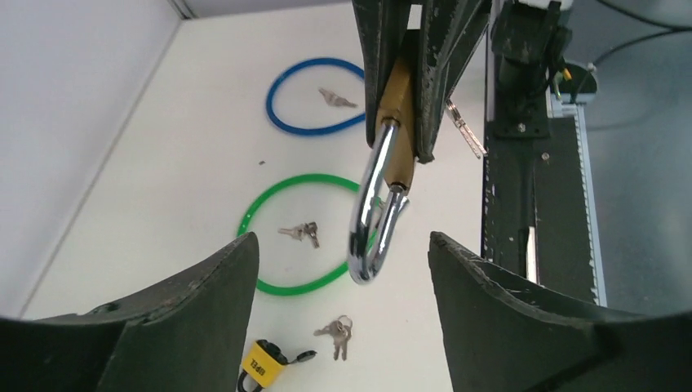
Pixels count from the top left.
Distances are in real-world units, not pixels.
Based on this photo, what's the distance between point <113, 92> and point <436, 77>? Answer: approximately 81.8 cm
How far away does point <357, 319> sit from the point where this was shot? Answer: approximately 44.5 cm
Which has more distance from the camera: point <113, 92> or point <436, 77>? Answer: point <113, 92>
